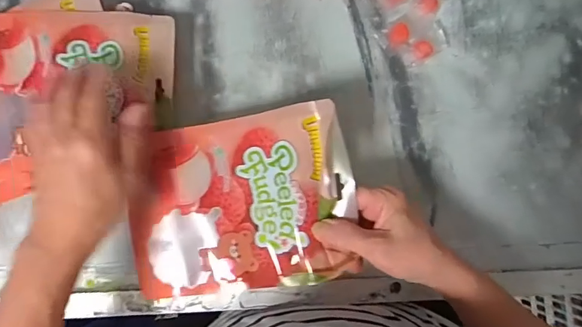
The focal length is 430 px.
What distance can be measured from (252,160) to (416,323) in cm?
22.8

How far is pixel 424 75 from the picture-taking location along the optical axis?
1.508 ft

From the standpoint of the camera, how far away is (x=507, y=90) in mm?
462

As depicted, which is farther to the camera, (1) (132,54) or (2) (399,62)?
(2) (399,62)

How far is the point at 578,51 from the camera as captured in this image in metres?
0.462

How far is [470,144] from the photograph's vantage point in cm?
45.7

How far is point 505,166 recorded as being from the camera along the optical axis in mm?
455

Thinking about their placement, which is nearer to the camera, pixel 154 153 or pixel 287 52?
pixel 154 153

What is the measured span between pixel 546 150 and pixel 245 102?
32.1 cm

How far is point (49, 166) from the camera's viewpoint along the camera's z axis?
324 millimetres

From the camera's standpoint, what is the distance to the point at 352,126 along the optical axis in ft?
1.503

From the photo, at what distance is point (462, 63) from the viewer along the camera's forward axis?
1.529 ft

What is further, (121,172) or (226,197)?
(226,197)

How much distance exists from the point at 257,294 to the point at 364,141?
0.193 meters

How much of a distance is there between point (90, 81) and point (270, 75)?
181 millimetres

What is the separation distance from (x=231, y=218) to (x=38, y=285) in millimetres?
158

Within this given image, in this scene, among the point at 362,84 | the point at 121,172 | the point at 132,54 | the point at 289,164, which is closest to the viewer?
the point at 121,172

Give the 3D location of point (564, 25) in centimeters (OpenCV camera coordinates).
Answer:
(29.5, -14.9, 46.5)

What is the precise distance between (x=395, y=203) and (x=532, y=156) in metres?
0.194

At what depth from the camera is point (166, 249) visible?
40.5 centimetres

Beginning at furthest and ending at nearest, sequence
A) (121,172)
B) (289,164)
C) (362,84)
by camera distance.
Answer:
(362,84) → (289,164) → (121,172)

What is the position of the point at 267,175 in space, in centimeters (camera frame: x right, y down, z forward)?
(-2.1, 1.1, 39.0)

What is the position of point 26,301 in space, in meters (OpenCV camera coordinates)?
(-0.185, 0.097, 0.301)
